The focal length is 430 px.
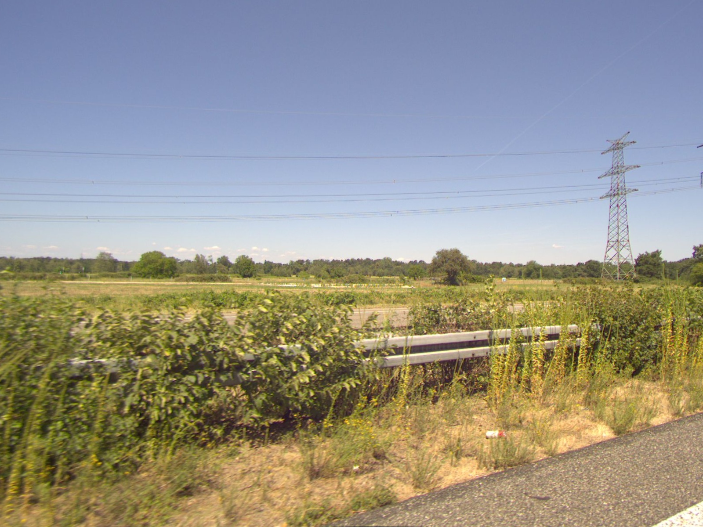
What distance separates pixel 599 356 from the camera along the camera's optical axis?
18.8 ft

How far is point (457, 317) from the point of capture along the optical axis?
516 centimetres

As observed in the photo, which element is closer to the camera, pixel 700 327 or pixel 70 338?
pixel 70 338

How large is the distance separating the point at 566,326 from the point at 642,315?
122 centimetres

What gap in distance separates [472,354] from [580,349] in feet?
5.05

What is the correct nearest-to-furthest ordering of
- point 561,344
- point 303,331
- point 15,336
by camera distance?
point 15,336, point 303,331, point 561,344

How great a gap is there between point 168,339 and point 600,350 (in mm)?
5366

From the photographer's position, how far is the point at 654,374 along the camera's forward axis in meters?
6.08

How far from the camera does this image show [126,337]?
3.53 m

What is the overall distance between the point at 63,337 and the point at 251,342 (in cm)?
127

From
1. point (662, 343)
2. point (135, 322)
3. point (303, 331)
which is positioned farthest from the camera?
point (662, 343)

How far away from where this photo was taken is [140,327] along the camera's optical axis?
11.5ft

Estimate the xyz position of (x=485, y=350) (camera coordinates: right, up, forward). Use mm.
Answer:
(1594, -994, 5059)

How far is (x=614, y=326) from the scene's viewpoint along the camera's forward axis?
5.88 metres

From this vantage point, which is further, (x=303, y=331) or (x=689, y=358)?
(x=689, y=358)

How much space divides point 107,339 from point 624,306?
6.13 metres

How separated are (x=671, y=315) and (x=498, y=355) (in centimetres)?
329

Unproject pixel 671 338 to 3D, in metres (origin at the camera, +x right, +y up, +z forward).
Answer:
(4.85, -1.09, 6.28)

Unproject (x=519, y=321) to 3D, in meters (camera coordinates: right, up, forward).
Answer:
(2.26, -0.74, 5.67)

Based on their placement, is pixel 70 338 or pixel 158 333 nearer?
pixel 70 338

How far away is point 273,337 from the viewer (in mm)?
3989

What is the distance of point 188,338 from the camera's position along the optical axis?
11.4ft

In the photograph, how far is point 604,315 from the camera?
5.70 meters
